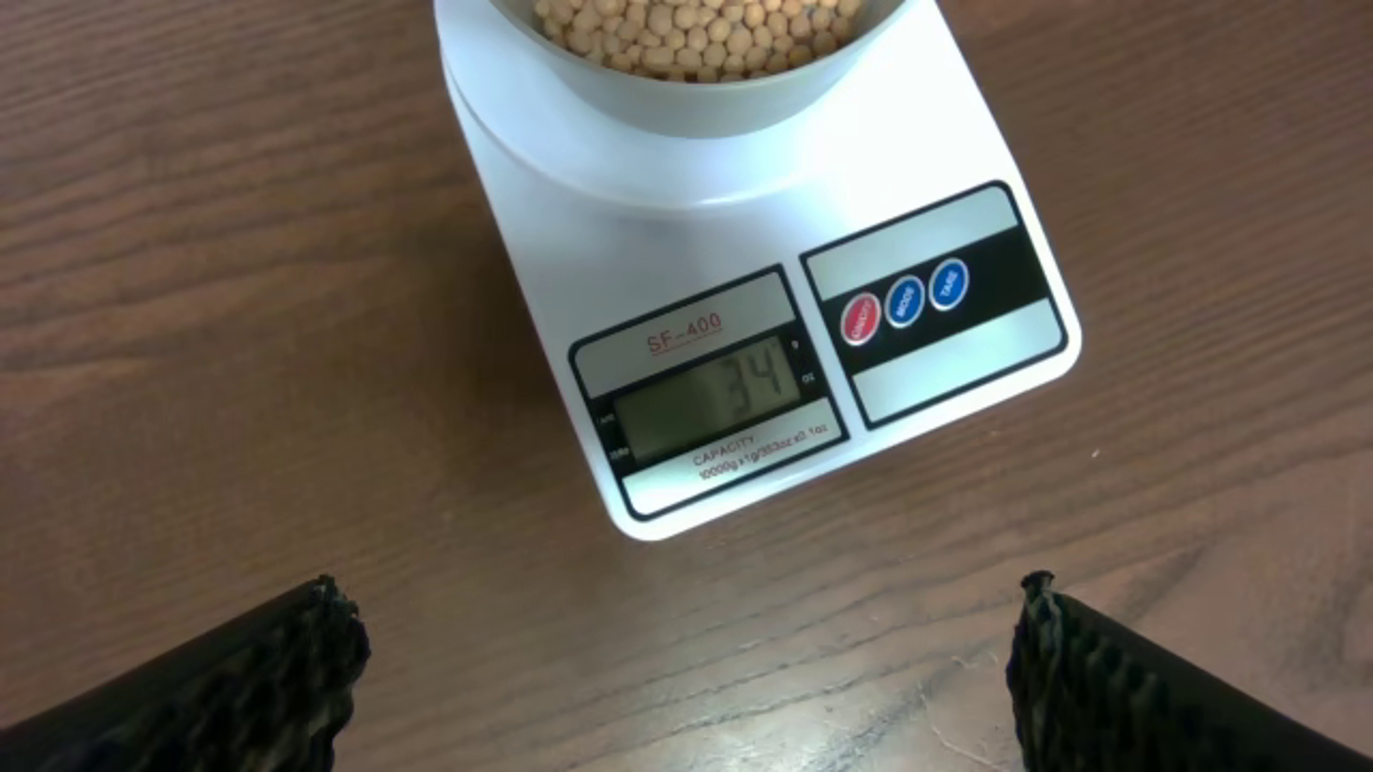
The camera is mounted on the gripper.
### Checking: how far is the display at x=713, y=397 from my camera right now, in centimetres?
20.4

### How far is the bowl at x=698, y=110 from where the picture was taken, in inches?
6.7

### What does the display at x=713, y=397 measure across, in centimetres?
2.1

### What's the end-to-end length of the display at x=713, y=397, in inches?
2.0

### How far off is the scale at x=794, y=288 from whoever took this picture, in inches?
8.1

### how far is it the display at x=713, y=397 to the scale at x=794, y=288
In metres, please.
0.040

